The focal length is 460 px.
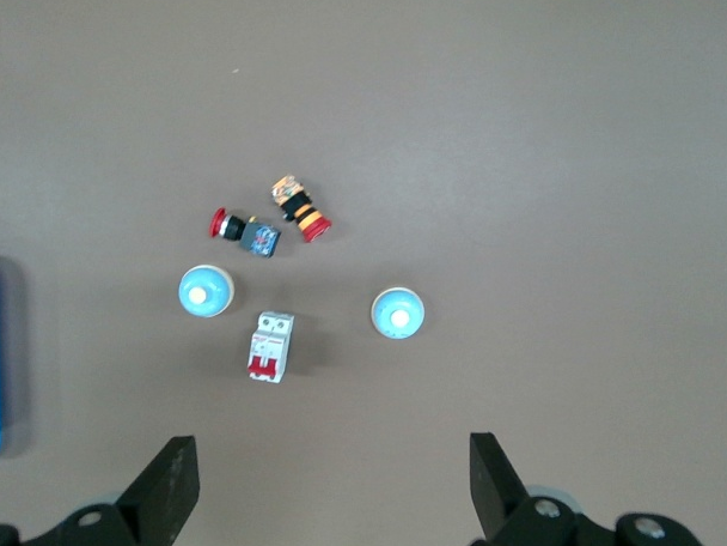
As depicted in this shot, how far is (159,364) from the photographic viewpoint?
58.6 cm

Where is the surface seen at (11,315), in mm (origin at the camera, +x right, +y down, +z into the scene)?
(-444, 54, 579)

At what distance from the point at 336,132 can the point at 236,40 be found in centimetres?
16.0

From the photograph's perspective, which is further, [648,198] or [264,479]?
[264,479]

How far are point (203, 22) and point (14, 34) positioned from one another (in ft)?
0.735

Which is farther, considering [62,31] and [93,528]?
[62,31]

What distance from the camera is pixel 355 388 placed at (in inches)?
23.26

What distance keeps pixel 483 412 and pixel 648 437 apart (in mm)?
221

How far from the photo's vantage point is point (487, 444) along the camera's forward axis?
136 mm

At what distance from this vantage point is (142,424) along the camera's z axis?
59.5 centimetres

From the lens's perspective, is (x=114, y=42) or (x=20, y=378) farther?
(x=20, y=378)

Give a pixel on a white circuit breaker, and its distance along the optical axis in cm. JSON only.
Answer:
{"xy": [269, 349], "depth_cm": 52.0}

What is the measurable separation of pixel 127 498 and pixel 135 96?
555 mm

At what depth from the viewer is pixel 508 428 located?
1.958 feet

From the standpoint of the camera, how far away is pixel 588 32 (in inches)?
21.41

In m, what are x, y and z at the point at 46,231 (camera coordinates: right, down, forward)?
(-0.393, -0.051, 0.568)

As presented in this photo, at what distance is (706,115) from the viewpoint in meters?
0.554

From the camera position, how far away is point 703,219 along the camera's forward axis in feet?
1.861
